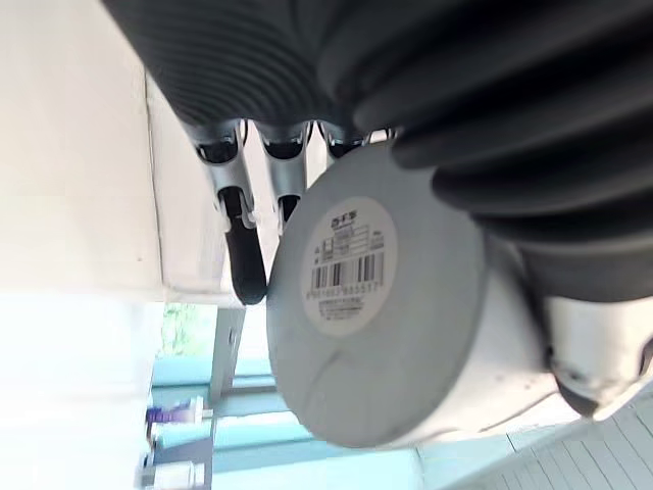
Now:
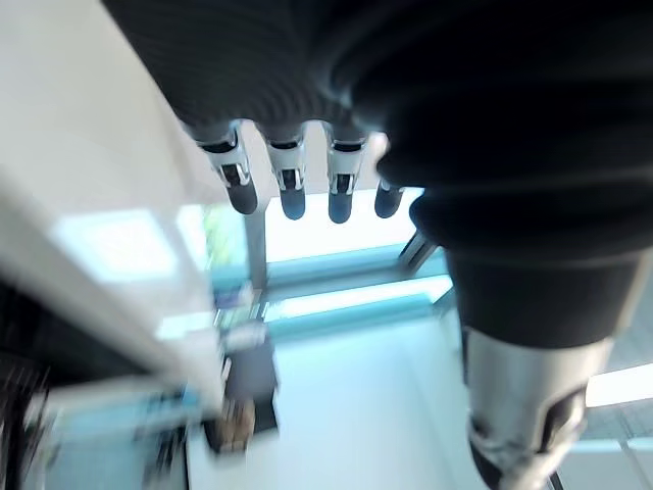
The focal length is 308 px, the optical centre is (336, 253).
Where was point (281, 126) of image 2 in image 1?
on the gripper
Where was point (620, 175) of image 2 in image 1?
on the gripper
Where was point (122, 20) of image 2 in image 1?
on the gripper
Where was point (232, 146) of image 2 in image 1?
on the gripper
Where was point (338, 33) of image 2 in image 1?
on the gripper
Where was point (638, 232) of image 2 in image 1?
on the gripper
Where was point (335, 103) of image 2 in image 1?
on the gripper
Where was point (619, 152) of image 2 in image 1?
on the gripper
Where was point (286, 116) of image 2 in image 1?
on the gripper
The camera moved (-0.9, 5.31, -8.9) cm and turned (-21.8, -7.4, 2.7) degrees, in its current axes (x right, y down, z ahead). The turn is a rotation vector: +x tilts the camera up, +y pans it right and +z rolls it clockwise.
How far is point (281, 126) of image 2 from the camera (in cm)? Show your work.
In image 1: it moves with the camera, so can't triangulate
Estimated depth: about 9.2 cm
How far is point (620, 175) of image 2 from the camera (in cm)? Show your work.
In image 1: it moves with the camera, so can't triangulate
Estimated depth: about 5.8 cm
